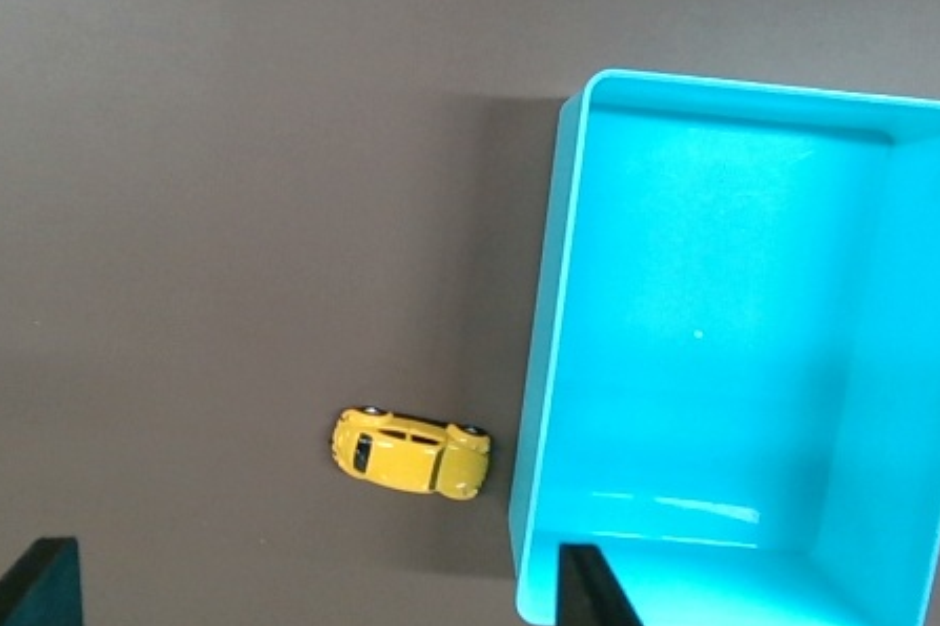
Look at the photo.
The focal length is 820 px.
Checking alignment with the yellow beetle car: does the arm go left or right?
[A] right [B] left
[A] right
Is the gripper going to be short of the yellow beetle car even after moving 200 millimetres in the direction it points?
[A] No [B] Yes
[B] Yes
